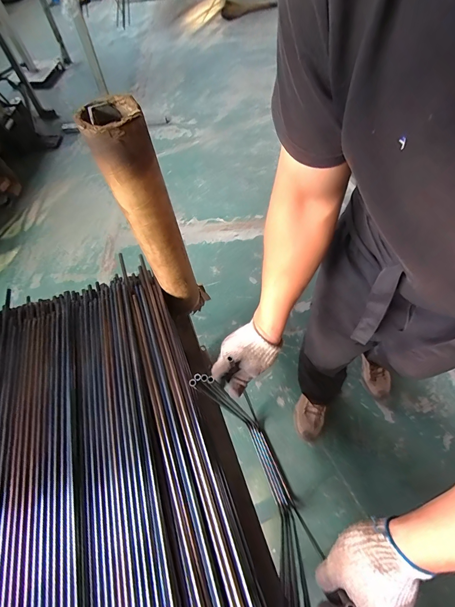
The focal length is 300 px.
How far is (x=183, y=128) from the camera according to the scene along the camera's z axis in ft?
7.305

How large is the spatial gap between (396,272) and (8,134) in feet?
9.143

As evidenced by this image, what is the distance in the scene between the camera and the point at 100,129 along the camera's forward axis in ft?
1.228

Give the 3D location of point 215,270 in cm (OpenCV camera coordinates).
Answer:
(-6.3, -17.7, 159.2)

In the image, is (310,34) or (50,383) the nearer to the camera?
(310,34)

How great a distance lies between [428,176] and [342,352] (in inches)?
22.23

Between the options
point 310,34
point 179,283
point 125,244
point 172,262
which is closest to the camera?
point 310,34

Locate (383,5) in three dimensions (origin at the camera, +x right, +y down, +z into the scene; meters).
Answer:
(0.093, -0.179, 0.180)

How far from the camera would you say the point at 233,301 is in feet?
4.795

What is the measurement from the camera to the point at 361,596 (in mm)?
330

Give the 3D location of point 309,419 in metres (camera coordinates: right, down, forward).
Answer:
(0.316, 0.448, 1.155)

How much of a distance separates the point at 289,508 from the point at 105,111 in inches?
47.67

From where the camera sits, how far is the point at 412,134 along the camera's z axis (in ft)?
0.751

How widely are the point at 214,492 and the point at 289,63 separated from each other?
0.749m

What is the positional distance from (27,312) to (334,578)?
76.7 cm

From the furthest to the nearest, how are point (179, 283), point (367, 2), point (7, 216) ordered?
point (7, 216)
point (179, 283)
point (367, 2)

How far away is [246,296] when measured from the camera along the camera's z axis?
4.795 ft

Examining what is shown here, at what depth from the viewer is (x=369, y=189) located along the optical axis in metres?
0.285

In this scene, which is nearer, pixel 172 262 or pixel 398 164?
pixel 398 164

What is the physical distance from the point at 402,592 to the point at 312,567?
755 millimetres

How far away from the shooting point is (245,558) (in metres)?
0.577

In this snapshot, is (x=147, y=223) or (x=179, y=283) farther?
(x=179, y=283)

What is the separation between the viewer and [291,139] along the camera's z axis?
0.328 meters
